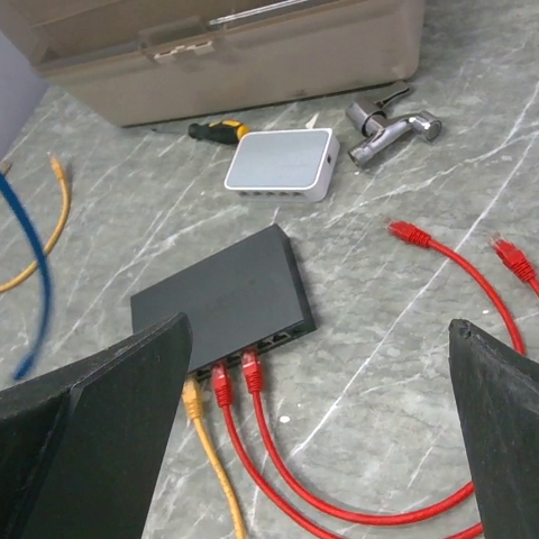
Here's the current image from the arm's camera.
[INFO] lateral move to align with the black TP-LINK switch (cm): left by 7.7
[INFO] fingertips to the red plug at pixel (250, 356) along approach axis (cm): 11.5
[INFO] the red plug at pixel (250, 356) sideways distance from gripper (cm): left by 6.2
[INFO] forward gripper travel left to the black TP-LINK switch (cm): 16.7
